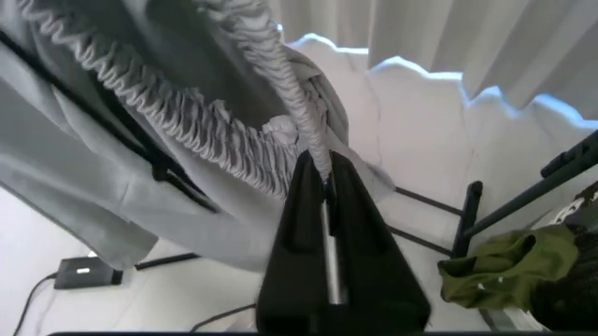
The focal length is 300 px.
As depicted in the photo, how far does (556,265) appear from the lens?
0.460m

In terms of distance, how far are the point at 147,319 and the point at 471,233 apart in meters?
1.029

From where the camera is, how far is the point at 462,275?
0.592m

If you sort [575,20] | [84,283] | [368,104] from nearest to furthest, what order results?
[575,20] → [84,283] → [368,104]

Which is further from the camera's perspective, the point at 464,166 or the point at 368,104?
the point at 368,104

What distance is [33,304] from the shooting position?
0.995 metres

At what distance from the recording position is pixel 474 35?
3.398ft

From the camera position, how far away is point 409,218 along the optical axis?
3.240 feet

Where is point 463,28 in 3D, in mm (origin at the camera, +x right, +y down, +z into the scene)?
(570, -479, 1026)

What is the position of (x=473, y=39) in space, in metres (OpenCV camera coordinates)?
(0.616, -0.451, 1.049)

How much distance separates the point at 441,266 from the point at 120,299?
0.974 m

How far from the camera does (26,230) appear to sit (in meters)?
1.123

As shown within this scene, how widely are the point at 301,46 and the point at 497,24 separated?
2.544 ft

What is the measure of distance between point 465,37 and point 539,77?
0.875 ft

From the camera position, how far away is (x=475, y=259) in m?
0.565

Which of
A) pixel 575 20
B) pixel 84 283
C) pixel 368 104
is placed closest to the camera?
pixel 575 20

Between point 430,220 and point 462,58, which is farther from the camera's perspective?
point 462,58

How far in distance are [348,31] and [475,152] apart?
704mm

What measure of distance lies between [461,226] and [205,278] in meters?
0.835

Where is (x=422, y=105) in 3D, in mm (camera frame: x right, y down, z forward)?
(494, -249, 1190)

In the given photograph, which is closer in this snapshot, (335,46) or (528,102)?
(528,102)

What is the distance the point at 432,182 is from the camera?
1.033m

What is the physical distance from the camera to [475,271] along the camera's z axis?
0.561 m
